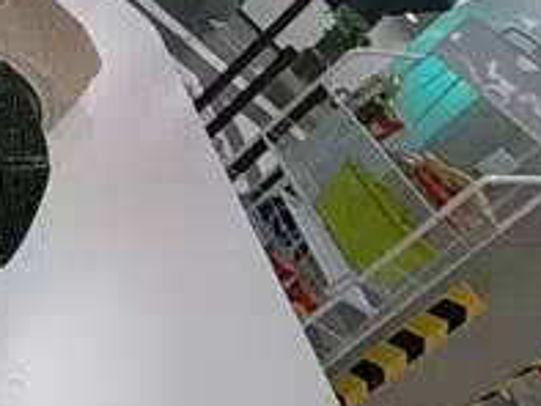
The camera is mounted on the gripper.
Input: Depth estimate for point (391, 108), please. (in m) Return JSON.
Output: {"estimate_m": 2.031}
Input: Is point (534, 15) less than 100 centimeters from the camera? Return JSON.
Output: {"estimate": false}
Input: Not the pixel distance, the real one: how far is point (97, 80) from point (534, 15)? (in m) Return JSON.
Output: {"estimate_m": 2.439}
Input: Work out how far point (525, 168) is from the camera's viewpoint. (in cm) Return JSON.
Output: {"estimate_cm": 222.8}
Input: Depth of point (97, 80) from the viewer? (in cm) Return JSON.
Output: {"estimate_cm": 64.4}
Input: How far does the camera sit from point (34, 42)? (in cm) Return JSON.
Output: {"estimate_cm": 46.8}
